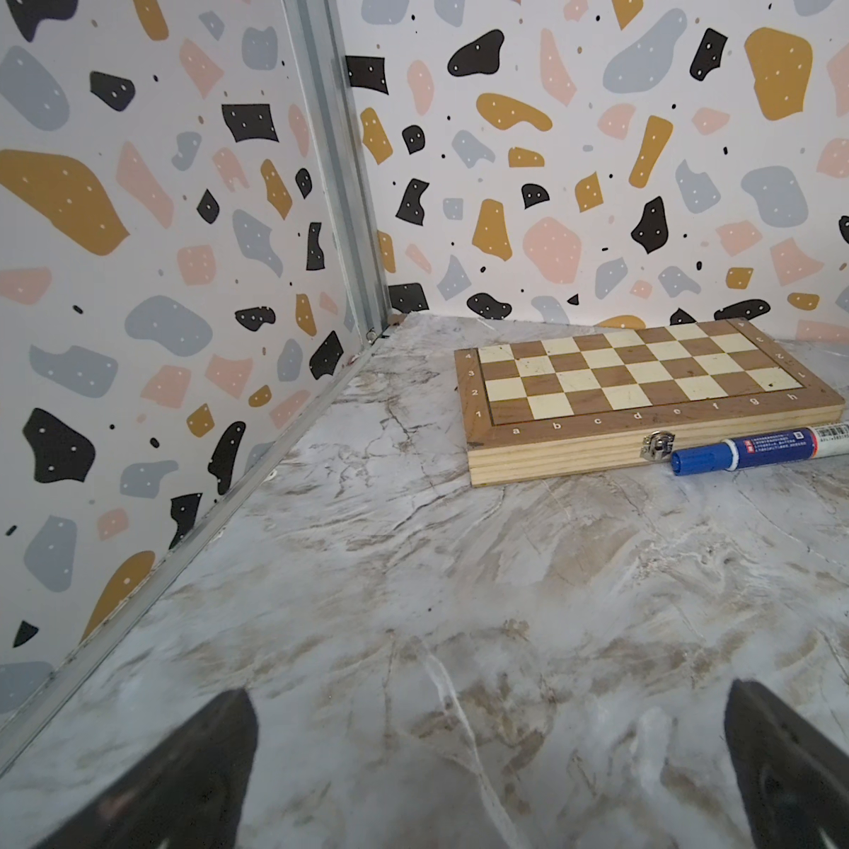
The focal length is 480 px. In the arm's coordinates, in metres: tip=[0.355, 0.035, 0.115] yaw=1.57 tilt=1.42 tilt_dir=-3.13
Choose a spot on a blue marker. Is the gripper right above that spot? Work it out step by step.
Blue marker: pixel (843, 437)
Spot straight below the gripper: below the picture
Error right in the picture ≈ 0.215 m
Error up in the picture ≈ 0.194 m
Picture right, in the arm's axes = (cos(yaw), sin(yaw)) = (cos(1.57), sin(1.57)) = (0.001, 1.000)
Picture up, in the arm's axes = (-sin(yaw), cos(yaw)) = (-1.000, 0.001)
Move = error right × picture right + error up × picture up = 0.215 × (0.001, 1.000) + 0.194 × (-1.000, 0.001) = (-0.194, 0.215) m
New position = tip + move = (0.355, 0.035) + (-0.194, 0.215) = (0.161, 0.250) m
Distance to move = √((-0.194)² + 0.215²) = 0.290 m
Lined up (within 0.02 m)? 0.290 ≥ 0.02, so no
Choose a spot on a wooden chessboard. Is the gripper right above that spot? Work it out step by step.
Wooden chessboard: pixel (565, 402)
Spot straight below the gripper: below the picture
Error right in the picture ≈ 0.046 m
Error up in the picture ≈ 0.222 m
Picture right, in the arm's axes = (cos(yaw), sin(yaw)) = (cos(1.57), sin(1.57)) = (0.001, 1.000)
Picture up, in the arm's axes = (-sin(yaw), cos(yaw)) = (-1.000, 0.001)
Move = error right × picture right + error up × picture up = 0.046 × (0.001, 1.000) + 0.222 × (-1.000, 0.001) = (-0.222, 0.046) m
New position = tip + move = (0.355, 0.035) + (-0.222, 0.046) = (0.133, 0.081) m
Distance to move = √((-0.222)² + 0.046²) = 0.227 m
Lined up (within 0.02 m)? 0.227 ≥ 0.02, so no
